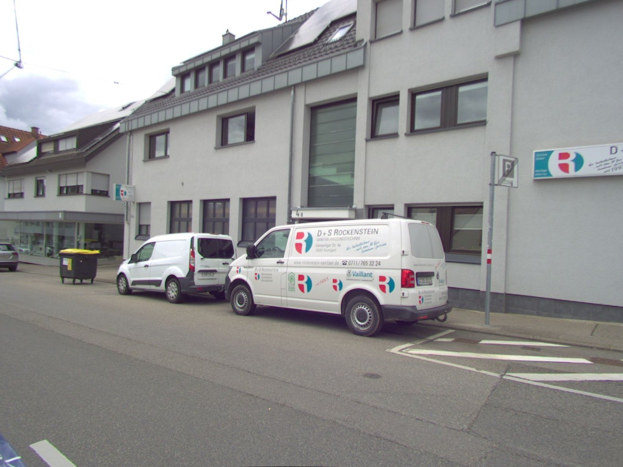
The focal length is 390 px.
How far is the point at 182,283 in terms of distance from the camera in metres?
9.61

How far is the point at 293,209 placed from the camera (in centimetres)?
1244

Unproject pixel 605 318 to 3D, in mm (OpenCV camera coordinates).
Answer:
(5803, 1643, 8051)

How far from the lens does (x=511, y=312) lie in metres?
8.95

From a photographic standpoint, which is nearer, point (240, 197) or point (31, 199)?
point (240, 197)

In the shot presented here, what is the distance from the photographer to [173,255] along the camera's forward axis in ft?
32.9

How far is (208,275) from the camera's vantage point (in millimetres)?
9930

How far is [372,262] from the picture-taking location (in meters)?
6.40

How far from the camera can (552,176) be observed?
8442mm

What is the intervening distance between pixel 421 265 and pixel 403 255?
1.29 ft

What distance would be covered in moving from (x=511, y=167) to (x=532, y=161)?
1415 mm

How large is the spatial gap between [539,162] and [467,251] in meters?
2.47

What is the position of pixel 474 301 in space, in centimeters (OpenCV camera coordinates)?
(384, 155, 942)

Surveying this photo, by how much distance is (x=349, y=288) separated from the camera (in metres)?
6.59

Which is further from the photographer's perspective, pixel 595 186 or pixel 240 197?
pixel 240 197

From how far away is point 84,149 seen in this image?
981 inches

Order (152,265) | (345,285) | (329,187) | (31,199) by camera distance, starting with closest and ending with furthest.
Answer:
(345,285), (152,265), (329,187), (31,199)

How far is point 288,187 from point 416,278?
7.51 meters

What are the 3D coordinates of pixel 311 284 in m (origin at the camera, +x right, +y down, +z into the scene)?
(-0.01, 0.91, 7.07)

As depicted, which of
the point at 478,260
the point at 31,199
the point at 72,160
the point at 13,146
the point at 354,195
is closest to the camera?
the point at 478,260

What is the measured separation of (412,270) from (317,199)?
6.89m

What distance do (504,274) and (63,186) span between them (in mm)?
26687

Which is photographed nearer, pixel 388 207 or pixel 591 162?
pixel 591 162
